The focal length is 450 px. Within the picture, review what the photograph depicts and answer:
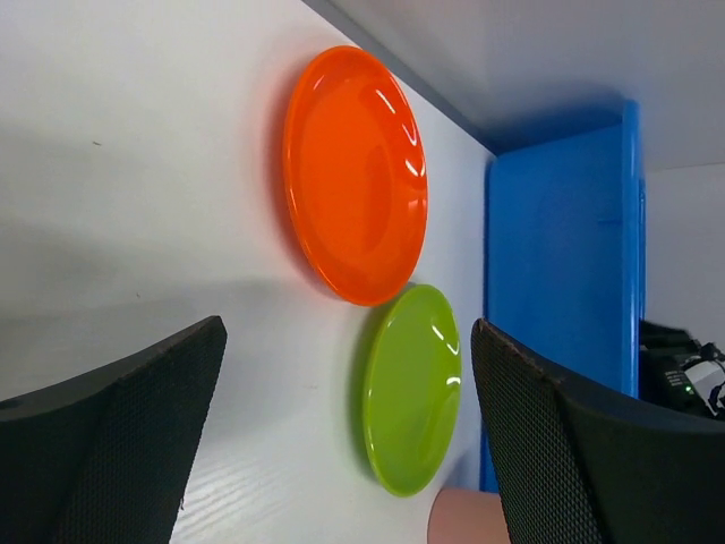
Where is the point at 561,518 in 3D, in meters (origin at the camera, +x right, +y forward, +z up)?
(0.036, 0.080, -0.044)

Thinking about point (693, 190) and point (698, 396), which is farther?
point (693, 190)

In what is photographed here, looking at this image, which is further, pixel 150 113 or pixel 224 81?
pixel 224 81

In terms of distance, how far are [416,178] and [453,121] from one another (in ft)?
0.521

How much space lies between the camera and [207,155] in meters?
0.190

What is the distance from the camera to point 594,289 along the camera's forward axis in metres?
0.410

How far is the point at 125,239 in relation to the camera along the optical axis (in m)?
0.160

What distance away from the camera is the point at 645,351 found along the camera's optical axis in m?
0.500

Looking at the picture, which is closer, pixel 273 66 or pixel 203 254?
pixel 203 254

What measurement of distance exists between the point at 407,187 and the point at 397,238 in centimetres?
3.9

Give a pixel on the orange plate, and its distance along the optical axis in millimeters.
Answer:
(355,170), 275 millimeters

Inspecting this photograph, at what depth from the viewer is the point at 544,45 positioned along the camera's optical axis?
325mm

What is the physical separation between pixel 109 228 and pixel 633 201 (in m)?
0.409

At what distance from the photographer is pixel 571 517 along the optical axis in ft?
0.252

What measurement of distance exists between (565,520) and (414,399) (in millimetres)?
264

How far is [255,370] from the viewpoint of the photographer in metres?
0.212

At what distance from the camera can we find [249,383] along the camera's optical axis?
209mm

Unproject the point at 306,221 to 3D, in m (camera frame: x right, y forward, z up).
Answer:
(-0.029, 0.232, 0.028)
